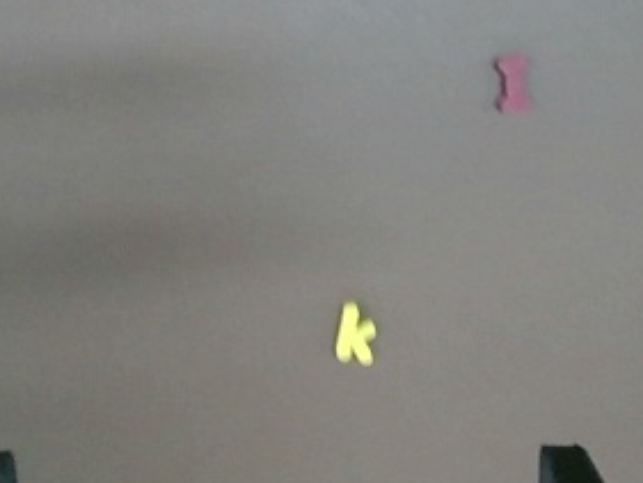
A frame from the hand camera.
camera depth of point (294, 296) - 0.559 meters
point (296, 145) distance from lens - 0.531 meters
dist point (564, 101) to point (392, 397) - 0.215 meters
